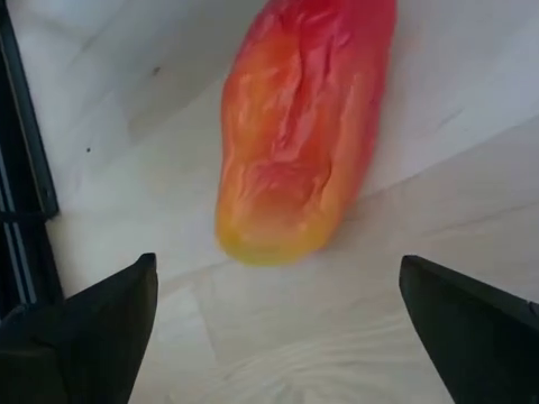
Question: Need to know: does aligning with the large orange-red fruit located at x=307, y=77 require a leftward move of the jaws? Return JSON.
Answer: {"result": false}

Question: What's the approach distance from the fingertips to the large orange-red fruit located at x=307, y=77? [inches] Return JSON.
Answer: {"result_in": 1.3}

